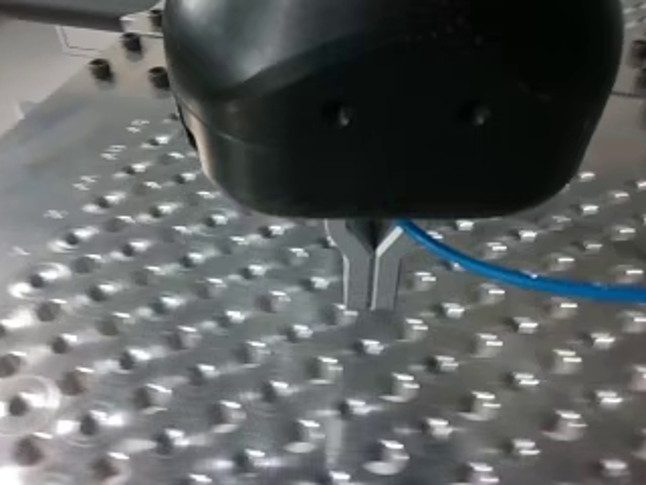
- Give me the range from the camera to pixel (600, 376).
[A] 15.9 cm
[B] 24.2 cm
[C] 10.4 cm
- A
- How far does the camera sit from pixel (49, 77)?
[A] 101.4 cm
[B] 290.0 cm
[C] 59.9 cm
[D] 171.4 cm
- D
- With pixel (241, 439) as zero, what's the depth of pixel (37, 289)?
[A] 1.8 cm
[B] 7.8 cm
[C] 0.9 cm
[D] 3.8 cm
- D
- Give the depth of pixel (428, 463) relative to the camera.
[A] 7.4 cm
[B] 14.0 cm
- B
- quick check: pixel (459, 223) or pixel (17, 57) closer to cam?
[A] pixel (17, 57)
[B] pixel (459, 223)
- B
